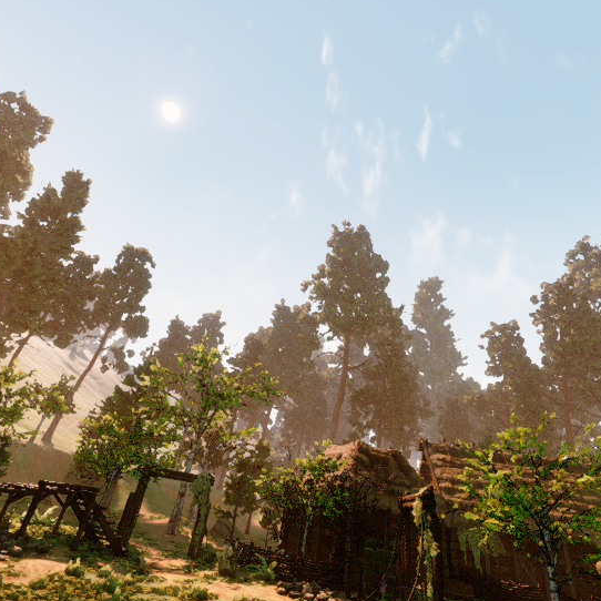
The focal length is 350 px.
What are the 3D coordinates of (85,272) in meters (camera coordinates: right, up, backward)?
(-29.78, 3.76, -50.16)

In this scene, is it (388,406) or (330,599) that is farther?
(388,406)

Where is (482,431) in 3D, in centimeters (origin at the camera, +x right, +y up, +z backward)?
(3067, -2221, -5813)

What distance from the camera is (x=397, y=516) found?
671 inches

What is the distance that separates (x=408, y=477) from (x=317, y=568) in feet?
24.6

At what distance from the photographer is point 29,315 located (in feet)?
132

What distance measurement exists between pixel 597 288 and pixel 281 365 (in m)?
59.9

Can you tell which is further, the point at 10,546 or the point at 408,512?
the point at 408,512

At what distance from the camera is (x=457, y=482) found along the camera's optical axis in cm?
2089

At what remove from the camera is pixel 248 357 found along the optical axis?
192 ft

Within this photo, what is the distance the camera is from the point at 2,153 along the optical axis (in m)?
42.8

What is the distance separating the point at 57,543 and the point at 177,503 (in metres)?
12.7

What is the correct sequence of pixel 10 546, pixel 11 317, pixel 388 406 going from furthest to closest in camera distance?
pixel 388 406
pixel 11 317
pixel 10 546

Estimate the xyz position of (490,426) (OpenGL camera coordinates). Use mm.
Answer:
(31405, -20903, -57101)

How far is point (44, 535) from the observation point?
1322cm

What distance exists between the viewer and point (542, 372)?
59.0 m

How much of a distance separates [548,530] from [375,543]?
7.47m

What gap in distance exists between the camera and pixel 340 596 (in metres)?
13.2

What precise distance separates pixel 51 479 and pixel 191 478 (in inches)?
932

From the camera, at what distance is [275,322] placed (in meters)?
73.1

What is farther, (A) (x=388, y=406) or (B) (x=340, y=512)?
(A) (x=388, y=406)

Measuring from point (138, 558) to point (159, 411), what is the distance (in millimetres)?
20893

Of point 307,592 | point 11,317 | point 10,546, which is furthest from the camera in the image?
point 11,317
